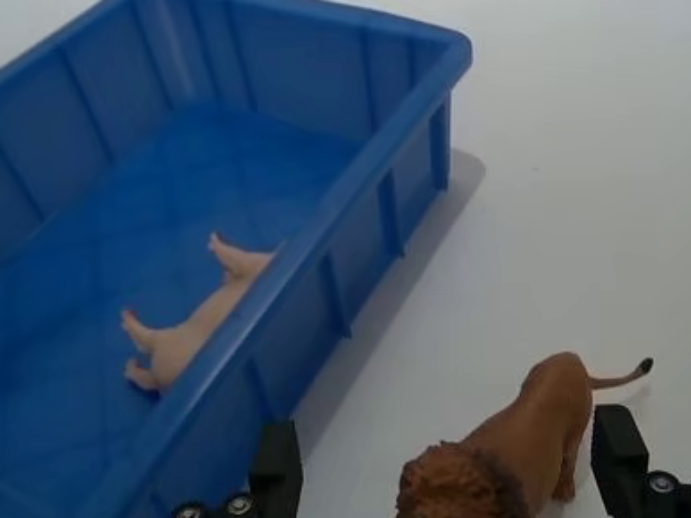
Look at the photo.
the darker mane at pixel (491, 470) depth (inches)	6.7
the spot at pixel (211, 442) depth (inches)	8.4
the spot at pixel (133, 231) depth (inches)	13.3
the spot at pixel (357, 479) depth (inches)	9.6
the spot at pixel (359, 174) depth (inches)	9.7
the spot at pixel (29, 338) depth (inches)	11.8
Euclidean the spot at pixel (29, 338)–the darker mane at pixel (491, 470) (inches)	8.3
